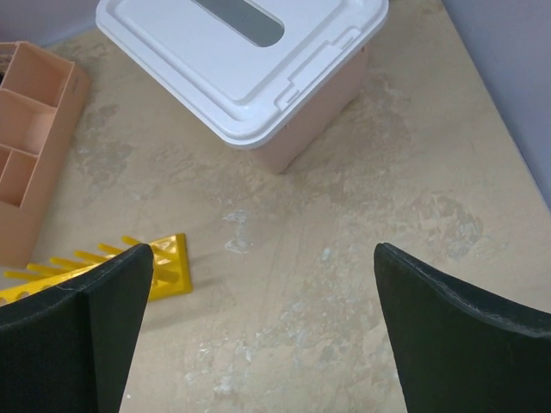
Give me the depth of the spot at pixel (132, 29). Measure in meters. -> 0.412 meters
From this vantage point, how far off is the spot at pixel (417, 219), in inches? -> 17.2 inches
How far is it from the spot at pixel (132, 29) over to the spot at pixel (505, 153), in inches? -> 17.7 inches
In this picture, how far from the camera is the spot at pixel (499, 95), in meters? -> 0.470 meters
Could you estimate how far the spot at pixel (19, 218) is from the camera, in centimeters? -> 51.2 centimeters
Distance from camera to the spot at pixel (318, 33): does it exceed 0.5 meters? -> no
